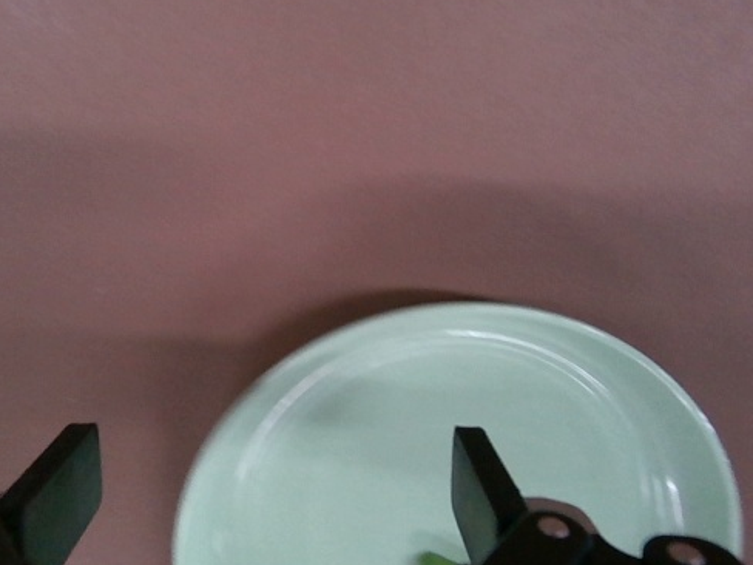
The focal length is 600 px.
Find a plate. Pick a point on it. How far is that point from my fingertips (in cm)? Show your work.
Where the fingertips would meet: at (276, 459), depth: about 16.4 cm
Plate: at (317, 493), depth: about 22.8 cm
Ahead = object depth - fingertip depth = 22.8 - 16.4 = 6.4 cm
Right of the fingertips: about 1.2 cm
Down from the fingertips: about 3.7 cm
Total distance = sqrt(ahead^2 + right^2 + down^2) = sqrt(6.4^2 + 1.2^2 + 3.7^2) = 7.5 cm
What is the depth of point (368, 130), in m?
0.204
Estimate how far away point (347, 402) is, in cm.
21.8
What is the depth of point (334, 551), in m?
0.234
